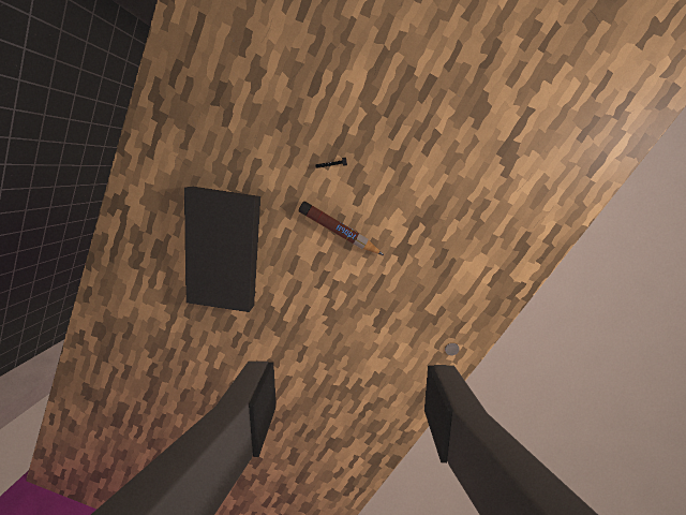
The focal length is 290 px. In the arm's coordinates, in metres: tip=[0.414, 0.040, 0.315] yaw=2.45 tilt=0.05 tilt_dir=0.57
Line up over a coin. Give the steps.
Coin: pixel (451, 349)
Going straight down, the gripper lands at: (354, 242)
Gap right in the image ≈ 0.135 m
Gap up in the image ≈ -0.152 m
Image right, in the arm's axes = (cos(yaw), sin(yaw)) = (cos(2.45), sin(2.45)) = (-0.770, 0.638)
Image up, in the arm's axes = (-sin(yaw), cos(yaw)) = (-0.638, -0.770)
Move = gap right * image right + gap up * image up = 0.135 * (-0.770, 0.638) + (-0.152) * (-0.638, -0.770) = (-0.007, 0.203) m
New position = tip + move = (0.414, 0.040) + (-0.007, 0.203) = (0.407, 0.243) m
Distance to move = sqrt((-0.007)^2 + 0.203^2) = 0.203 m
Lined up already (within 0.02 m)? 0.203 >= 0.02, so no
